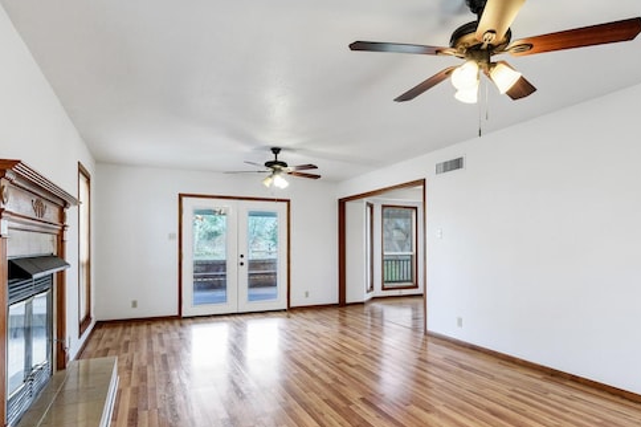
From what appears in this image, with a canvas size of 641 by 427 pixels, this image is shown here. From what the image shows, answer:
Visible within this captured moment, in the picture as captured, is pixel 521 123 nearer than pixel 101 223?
Yes

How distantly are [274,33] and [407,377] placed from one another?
3.22m

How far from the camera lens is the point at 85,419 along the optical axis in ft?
8.55

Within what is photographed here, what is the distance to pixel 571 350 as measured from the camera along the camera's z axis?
357cm

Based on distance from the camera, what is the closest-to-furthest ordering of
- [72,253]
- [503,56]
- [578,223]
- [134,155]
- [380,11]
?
[380,11], [503,56], [578,223], [72,253], [134,155]

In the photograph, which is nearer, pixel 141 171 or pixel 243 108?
pixel 243 108

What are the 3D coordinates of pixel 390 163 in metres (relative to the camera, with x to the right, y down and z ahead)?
(1.17, -0.81, 6.48)

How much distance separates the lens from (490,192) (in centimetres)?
459

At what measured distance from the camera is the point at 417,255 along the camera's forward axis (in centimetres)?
966

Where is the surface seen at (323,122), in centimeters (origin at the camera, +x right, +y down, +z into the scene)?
(5, -97, 428)

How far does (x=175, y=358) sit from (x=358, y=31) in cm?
400

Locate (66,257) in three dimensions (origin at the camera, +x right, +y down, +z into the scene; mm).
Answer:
(-2516, 452, 4127)

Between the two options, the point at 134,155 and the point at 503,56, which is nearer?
the point at 503,56

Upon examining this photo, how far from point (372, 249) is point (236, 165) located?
3.93m

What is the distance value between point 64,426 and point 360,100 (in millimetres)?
3233

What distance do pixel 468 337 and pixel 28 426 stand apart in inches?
171

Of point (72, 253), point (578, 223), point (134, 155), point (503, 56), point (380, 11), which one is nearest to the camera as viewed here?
point (380, 11)

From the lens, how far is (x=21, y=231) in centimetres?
273

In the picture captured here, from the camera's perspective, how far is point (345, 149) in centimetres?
545

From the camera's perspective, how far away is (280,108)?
3.85 metres

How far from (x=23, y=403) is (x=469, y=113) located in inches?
169

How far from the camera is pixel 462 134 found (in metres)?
4.70

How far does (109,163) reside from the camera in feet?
22.3
